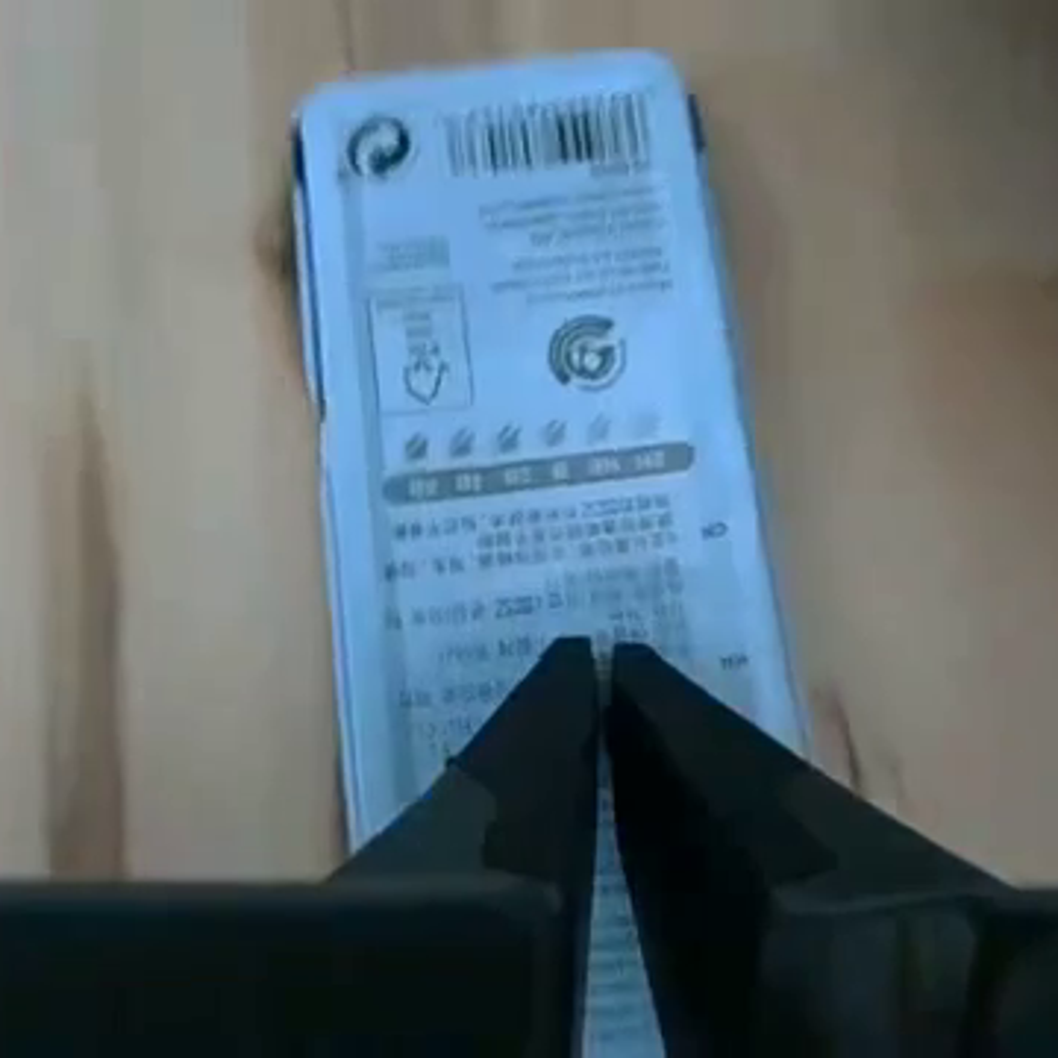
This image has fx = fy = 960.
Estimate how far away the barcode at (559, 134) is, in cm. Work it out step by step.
True size ≈ 2.4 cm
Edge pixels: (447, 141), (644, 129)
Size in pixels = √((644 − 447)² + (141 − 129)²) = 197 px
Distance from the camera = focal length × true size ÷ size in pixels = 960 × 2.4 ÷ 197 = 11.7 cm
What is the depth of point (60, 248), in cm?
12.6
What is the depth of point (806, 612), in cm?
12.0
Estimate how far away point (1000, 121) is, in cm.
13.3
